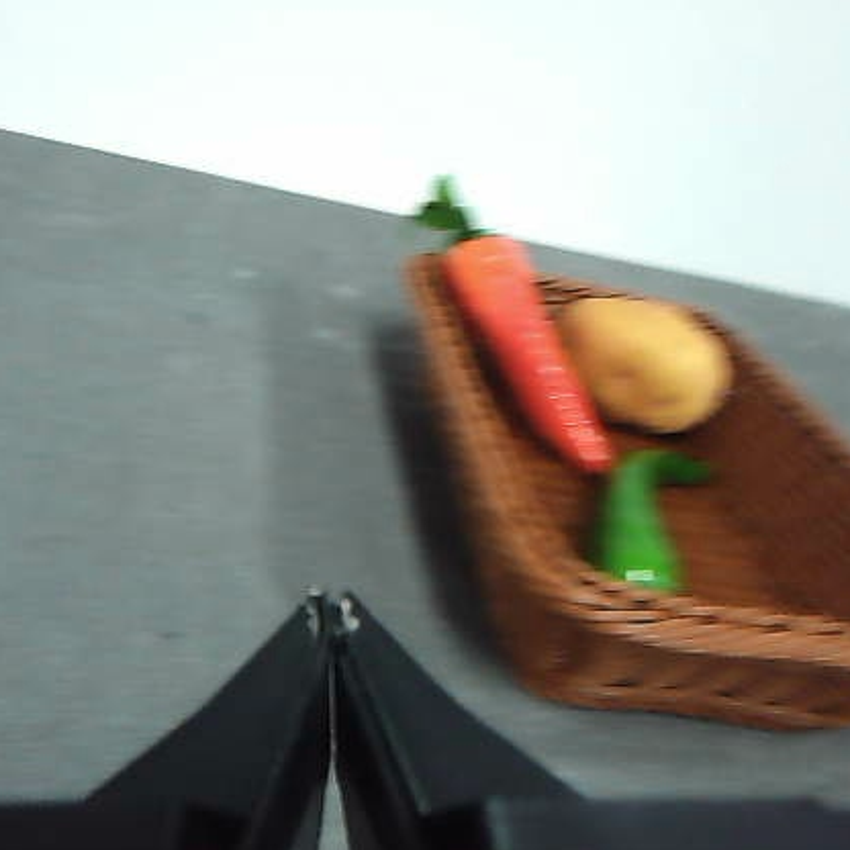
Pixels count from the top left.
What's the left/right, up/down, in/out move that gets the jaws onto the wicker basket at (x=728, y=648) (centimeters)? Right 11.3 cm, then down 7.8 cm, then forward 11.3 cm.
